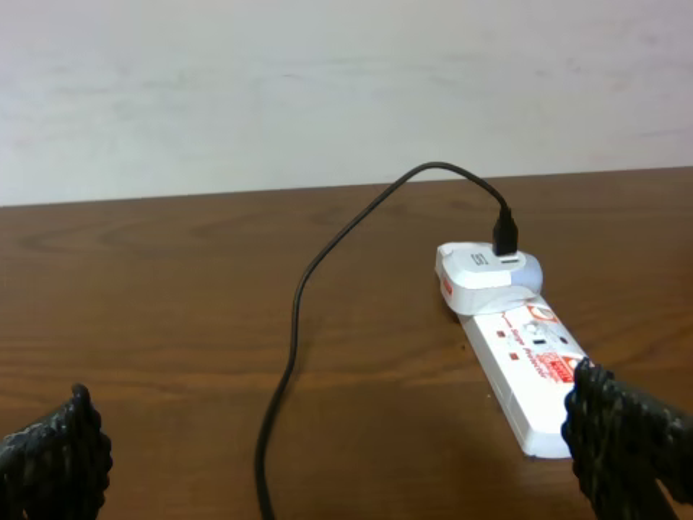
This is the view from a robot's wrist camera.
the spot at pixel (309, 371) depth: 13.2 inches
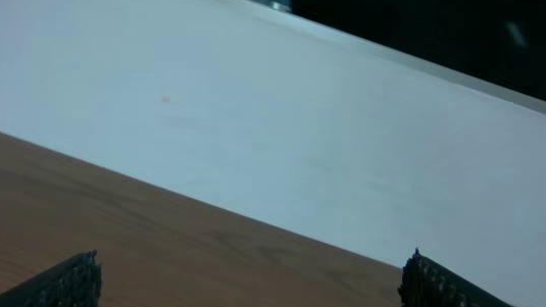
the spot at pixel (291, 146) depth: 23.8 inches
